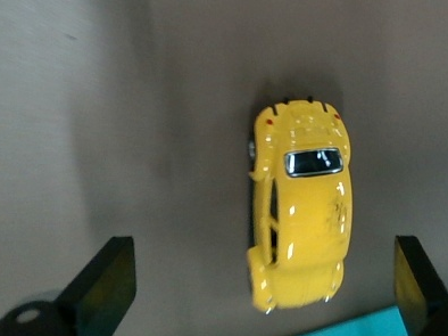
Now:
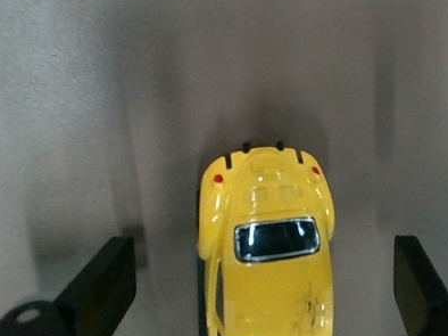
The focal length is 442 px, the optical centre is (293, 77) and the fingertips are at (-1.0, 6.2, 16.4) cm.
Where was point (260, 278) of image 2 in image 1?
[303, 188]
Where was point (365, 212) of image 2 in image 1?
[370, 149]
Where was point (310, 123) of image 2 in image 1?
[331, 83]
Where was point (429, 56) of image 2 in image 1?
[417, 33]
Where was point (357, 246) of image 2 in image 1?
[364, 177]
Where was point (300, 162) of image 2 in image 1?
[325, 111]
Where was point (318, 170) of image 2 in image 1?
[338, 116]
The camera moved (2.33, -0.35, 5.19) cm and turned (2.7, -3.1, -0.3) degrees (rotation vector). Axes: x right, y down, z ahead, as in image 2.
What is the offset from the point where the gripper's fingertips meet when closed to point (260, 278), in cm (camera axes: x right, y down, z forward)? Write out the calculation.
In image 1: (303, 188)
Lens distortion: small
Without the rotation = (303, 188) rotated by (-2.7, 3.1, 0.3) degrees = (327, 211)
Disparity in x = 327 - 260 = 67 px
Pixels from centre = 327 - 293 = 34 px
Depth = (focal length × move right - pixels from centre × move ahead) / disparity = (442 × 2.33 - 34 × 5.19) / 67 = (1029.86 - 176.46) / 67 = 853.4 / 67 = 12.7 cm
Right of the camera = (x - centre x) × depth / focal length = (260 - 293) × 12.7 / 442 = -0.9 cm
Down from the camera = (y - centre y) × depth / focal length = (278 - 77) × 12.7 / 442 = 5.8 cm
From the fingertips = (right, down, depth) - fingertips = (-0.9, 5.8, 12.7) - (-1.0, 6.2, 16.4) = (0.1, -0.4, -3.7) cm
Between the fingers? maybe
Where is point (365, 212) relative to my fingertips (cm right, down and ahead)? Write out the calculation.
In image 1: (370, 149)
Lens distortion: small
Without the rotation = (370, 149) rotated by (-2.7, 3.1, 0.3) degrees = (395, 172)
Disparity in y = 172 - 212 = -40 px
Pixels from centre = 172 - 77 = 95 px
Depth = (focal length × move down - pixels from centre × move ahead) / disparity = (442 × (-0.35) - 95 × 5.19) / (-40) = (-154.7 - 493.05) / (-40) = -647.75 / (-40) = 16.2 cm
Right of the camera = (x - centre x) × depth / focal length = (365 - 293) × 16.2 / 442 = 2.6 cm
Down from the camera = (y - centre y) × depth / focal length = (212 - 77) × 16.2 / 442 = 4.9 cm
From the fingertips = (right, down, depth) - fingertips = (2.6, 4.9, 16.2) - (-1.0, 6.2, 16.4) = (3.6, -1.3, -0.2) cm
Between the fingers? maybe
